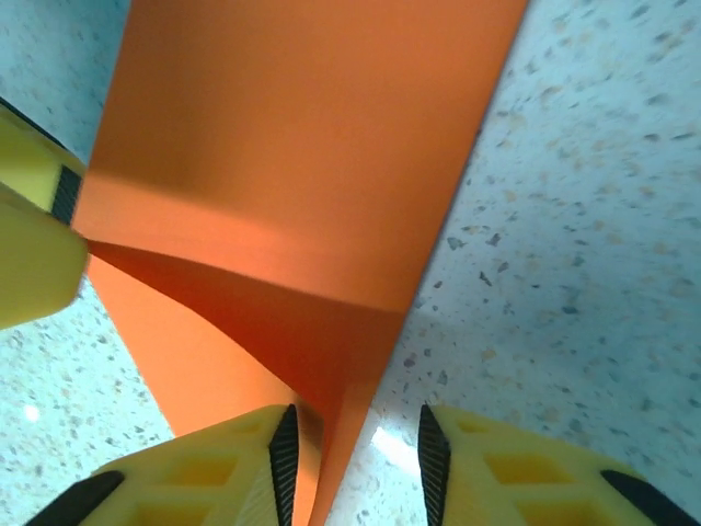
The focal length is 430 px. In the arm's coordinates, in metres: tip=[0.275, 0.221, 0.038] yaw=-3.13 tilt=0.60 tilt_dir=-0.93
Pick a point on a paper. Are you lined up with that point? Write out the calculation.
Paper: at (307, 163)
Where the gripper would land if lowered vertically: (397, 392)
Error right in the image: about -0.023 m
Error up in the image: about 0.065 m
Image right, in the arm's axes = (cos(yaw), sin(yaw)) = (cos(-3.13), sin(-3.13)) = (-1.000, -0.012)
Image up, in the arm's axes = (-sin(yaw), cos(yaw)) = (0.012, -1.000)
Move = error right * image right + error up * image up = -0.023 * (-1.000, -0.012) + 0.065 * (0.012, -1.000) = (0.024, -0.065) m
Target = tip + move = (0.275, 0.221) + (0.024, -0.065) = (0.299, 0.156) m
Length of the move = sqrt(0.024^2 + (-0.065)^2) = 0.069 m
Lined up (within 0.02 m)? 0.069 >= 0.02, so no
